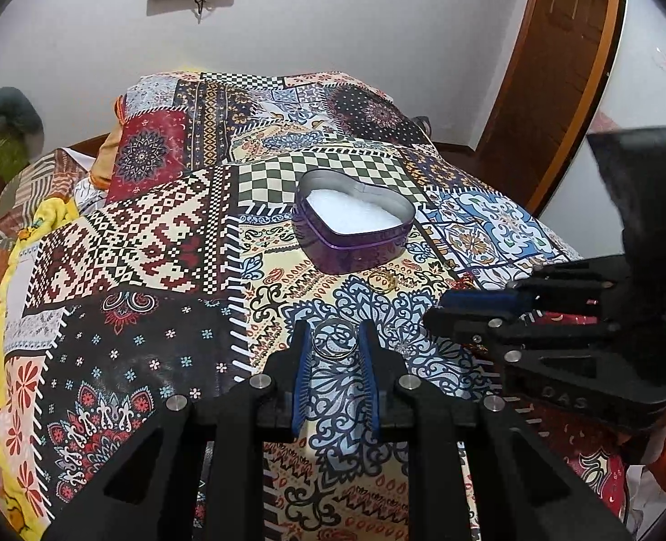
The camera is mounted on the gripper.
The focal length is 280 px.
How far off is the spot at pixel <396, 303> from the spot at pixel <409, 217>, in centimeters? 7.8
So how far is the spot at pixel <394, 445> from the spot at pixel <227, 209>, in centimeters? 22.0
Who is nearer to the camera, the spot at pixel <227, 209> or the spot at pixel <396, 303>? spot at pixel <396, 303>
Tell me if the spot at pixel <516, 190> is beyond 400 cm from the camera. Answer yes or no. no
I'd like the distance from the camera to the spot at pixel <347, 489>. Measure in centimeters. 9.4
